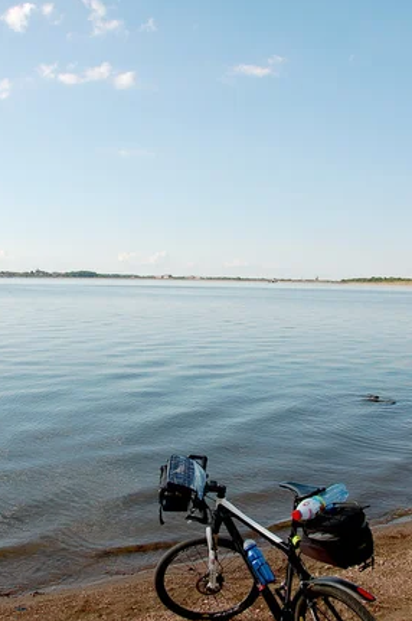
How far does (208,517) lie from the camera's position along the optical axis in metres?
5.47

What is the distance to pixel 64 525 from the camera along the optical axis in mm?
8855

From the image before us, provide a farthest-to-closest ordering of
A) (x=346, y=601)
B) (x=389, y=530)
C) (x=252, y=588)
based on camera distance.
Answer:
1. (x=389, y=530)
2. (x=252, y=588)
3. (x=346, y=601)

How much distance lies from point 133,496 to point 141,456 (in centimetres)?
239

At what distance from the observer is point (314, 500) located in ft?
14.8

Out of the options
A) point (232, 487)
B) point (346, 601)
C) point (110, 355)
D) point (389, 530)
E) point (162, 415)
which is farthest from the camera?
point (110, 355)

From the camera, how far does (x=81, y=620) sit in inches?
236

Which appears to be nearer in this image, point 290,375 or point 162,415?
point 162,415

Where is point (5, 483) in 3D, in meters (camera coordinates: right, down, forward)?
(-3.85, 3.34, 10.50)

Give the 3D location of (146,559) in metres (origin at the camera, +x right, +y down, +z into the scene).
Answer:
(-0.85, 3.55, 7.88)

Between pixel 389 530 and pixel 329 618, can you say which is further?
pixel 389 530

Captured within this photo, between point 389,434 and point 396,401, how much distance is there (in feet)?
14.1

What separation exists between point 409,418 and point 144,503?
32.5ft

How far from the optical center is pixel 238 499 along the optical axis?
33.4ft

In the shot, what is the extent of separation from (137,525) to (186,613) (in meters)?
3.35

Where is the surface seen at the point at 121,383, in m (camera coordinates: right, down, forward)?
(-3.10, 2.74, 20.38)

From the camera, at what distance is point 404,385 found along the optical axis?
22.2 meters

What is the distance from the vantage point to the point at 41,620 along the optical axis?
236 inches

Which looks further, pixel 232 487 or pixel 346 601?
pixel 232 487

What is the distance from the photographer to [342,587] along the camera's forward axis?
4.26m

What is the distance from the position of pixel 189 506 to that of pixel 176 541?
12.0 feet

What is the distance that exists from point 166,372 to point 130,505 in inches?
521

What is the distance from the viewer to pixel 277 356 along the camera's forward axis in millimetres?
28592
